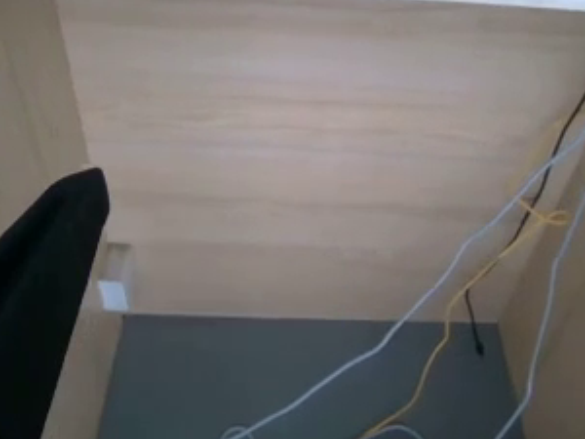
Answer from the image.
What's the distance from my viewpoint to point (215,182) (inches)? Round it.
roughly 37 inches
What's the camera's distance to point (180,402) (inches)? Round it.
roughly 42 inches
distance camera point (268,102)
Use inches. Round it.
roughly 33 inches
How far into the scene is point (408,338), counting from the camera (inches)? Round it.
roughly 46 inches
Next, the distance between point (494,227) and point (180,402). Use inches. Round it.
roughly 23 inches
Please compute the straight-line distance between point (359,418) and point (408,338). Use inches. Round it.
roughly 7 inches
In this picture, how far from the camera is point (359,418) (inches)? Round it.
roughly 42 inches
Camera-to-point (494,227) range (inches)? Round it.
roughly 40 inches
